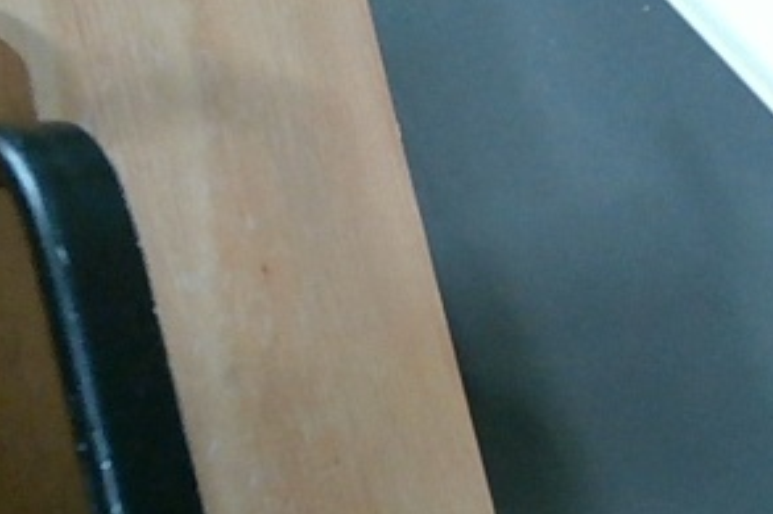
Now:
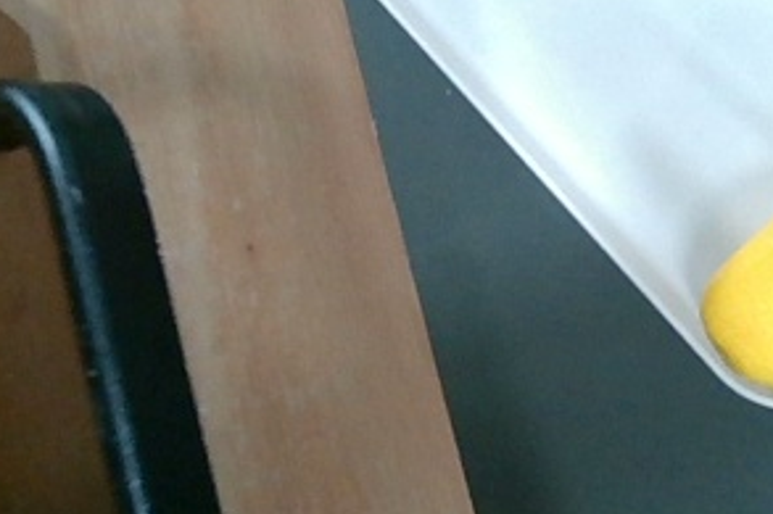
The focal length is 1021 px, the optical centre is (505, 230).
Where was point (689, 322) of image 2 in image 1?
out of view
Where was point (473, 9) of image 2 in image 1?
out of view
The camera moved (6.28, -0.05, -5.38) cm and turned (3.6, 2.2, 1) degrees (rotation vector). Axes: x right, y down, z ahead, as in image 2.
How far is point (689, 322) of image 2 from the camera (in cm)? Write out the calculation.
Match in image 1: out of view, so can't triangulate
Depth ≈ 37.9 cm
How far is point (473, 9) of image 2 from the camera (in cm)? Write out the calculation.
Match in image 1: out of view, so can't triangulate
Depth ≈ 42.4 cm
